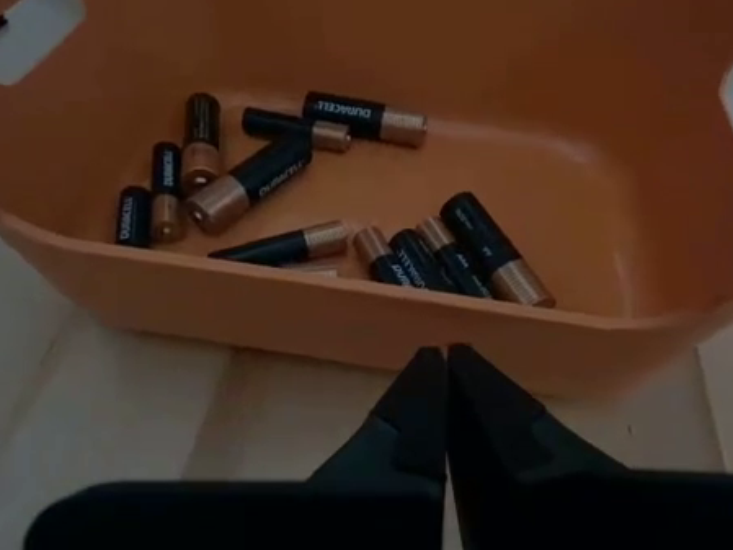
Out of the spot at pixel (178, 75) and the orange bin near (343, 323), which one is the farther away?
the spot at pixel (178, 75)
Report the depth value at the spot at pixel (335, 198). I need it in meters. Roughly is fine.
0.19 metres
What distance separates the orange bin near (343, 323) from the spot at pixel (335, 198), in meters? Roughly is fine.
0.08 metres
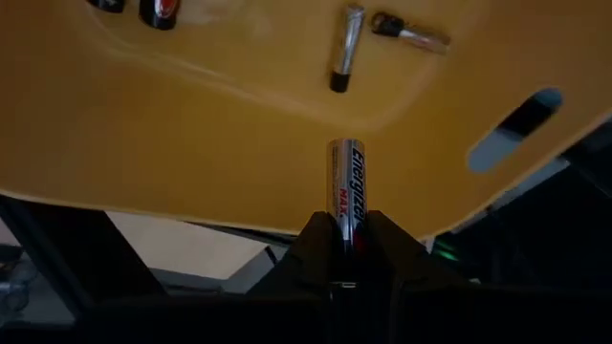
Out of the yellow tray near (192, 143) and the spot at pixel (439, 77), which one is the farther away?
the spot at pixel (439, 77)
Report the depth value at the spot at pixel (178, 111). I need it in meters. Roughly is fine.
0.15 metres
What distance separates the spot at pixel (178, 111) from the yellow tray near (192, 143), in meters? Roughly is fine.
0.02 metres
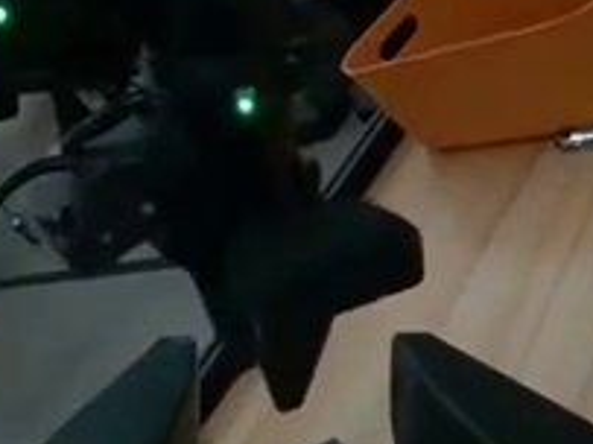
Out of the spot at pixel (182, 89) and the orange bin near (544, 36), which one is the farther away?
the orange bin near (544, 36)
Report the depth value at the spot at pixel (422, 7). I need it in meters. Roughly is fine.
0.67 metres
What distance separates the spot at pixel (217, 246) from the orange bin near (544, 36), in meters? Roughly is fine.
0.24 metres
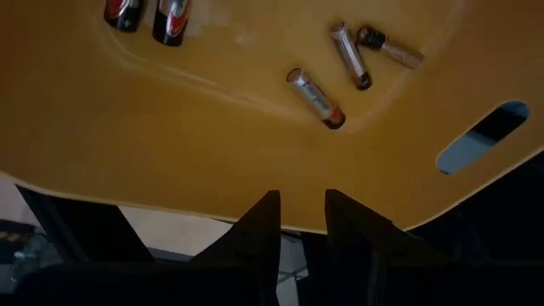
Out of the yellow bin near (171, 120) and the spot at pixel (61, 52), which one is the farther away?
the yellow bin near (171, 120)
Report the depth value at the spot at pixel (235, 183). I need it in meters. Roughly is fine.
0.15 metres
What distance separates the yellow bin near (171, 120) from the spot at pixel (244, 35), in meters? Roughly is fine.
0.06 metres
